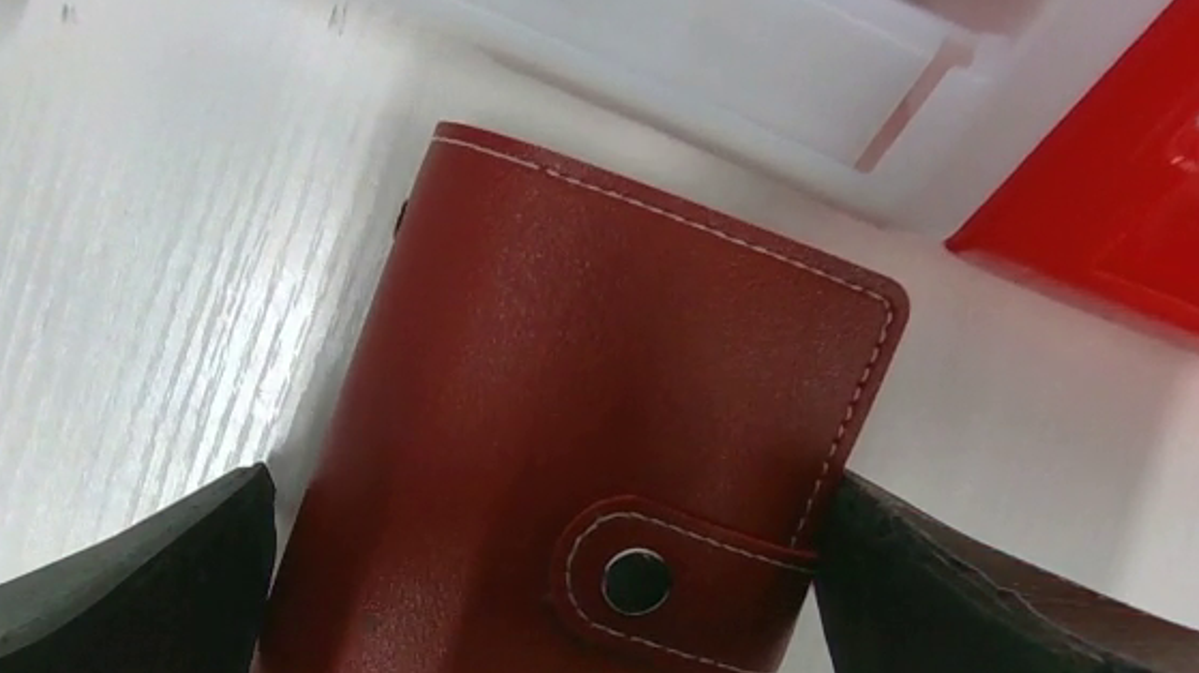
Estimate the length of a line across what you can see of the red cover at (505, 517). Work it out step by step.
Physical span ~ 7.2 cm
Edges: (324, 452), (792, 621)
Span in the image = sqrt((792 - 324)**2 + (621 - 452)**2) = 498 px
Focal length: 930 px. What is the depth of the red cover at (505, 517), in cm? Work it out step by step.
Distance = focal length * physical span / span in the image = 930 * 7.2 / 498 = 13.4 cm
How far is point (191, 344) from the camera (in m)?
0.152
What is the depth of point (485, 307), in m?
0.127
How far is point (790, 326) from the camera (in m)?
0.128
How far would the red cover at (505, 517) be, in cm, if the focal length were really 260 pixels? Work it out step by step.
Distance = focal length * physical span / span in the image = 260 * 7.2 / 498 = 3.8 cm
